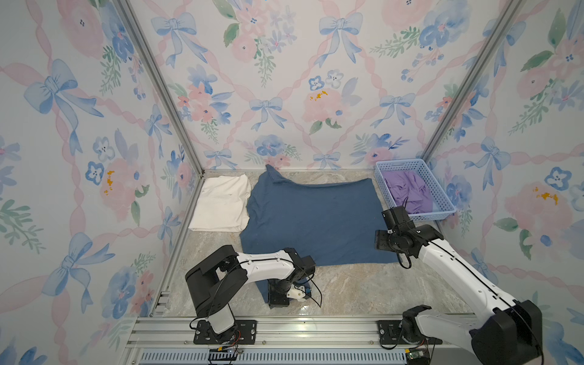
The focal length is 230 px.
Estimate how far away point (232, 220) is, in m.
1.01
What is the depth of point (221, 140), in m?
1.11
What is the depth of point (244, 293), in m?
0.84
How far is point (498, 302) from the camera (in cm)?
42.4
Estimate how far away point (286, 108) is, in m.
0.99
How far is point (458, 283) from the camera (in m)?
0.48
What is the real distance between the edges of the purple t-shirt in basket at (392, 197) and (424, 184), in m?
0.21
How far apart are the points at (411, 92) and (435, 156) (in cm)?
37.1
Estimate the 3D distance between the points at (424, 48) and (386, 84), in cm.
16.0
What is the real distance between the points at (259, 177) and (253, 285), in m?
0.55
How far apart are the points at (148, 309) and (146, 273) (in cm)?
14.1
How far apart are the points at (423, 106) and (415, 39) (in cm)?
27.6
